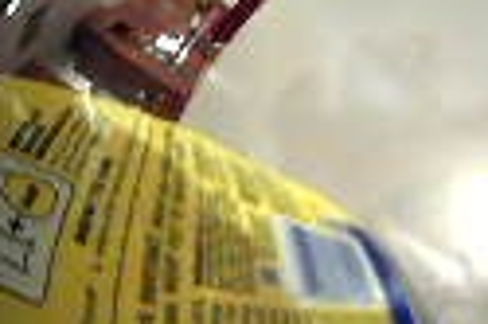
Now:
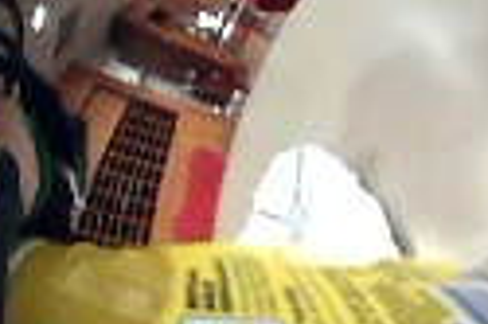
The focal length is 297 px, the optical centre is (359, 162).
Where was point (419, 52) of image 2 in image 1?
[300, 67]
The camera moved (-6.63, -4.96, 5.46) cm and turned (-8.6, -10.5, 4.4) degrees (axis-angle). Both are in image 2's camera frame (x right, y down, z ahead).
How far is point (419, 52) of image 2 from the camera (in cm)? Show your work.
In image 1: (300, 67)
Lens distortion: too large to triangulate
Depth: about 23.4 cm
